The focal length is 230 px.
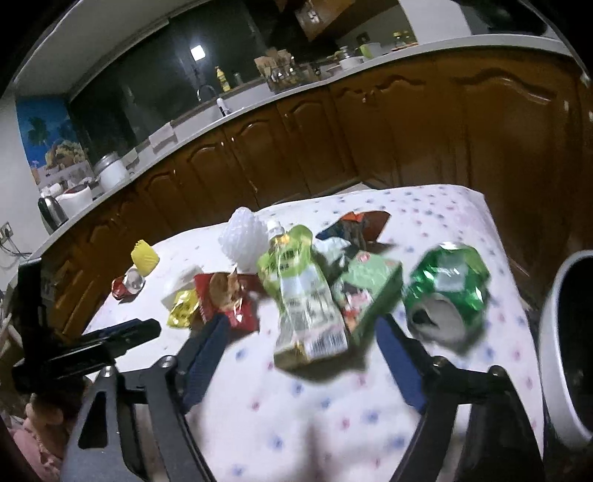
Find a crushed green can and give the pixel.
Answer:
(445, 289)

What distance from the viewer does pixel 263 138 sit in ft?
4.090

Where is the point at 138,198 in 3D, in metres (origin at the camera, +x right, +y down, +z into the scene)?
(-1.079, -0.373, 1.193)

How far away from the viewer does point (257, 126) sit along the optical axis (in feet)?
3.934

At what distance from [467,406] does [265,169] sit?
144.4 centimetres

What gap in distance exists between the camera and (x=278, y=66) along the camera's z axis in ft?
4.160

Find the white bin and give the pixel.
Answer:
(556, 371)

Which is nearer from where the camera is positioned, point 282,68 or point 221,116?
point 282,68

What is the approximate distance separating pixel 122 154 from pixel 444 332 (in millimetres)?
2494

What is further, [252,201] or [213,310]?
[252,201]

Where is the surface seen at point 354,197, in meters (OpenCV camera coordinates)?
(0.093, -0.101, 0.382)

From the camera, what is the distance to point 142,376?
0.061 meters

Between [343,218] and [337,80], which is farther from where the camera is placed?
[337,80]

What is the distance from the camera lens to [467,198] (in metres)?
0.271

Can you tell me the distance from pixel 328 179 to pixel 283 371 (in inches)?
56.80

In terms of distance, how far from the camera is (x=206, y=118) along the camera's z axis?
1493mm

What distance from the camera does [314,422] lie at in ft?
0.456

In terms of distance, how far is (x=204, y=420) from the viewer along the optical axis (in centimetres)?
16.1

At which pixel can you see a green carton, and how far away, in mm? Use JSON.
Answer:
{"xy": [371, 293], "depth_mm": 182}

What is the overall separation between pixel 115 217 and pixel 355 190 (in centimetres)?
151.7
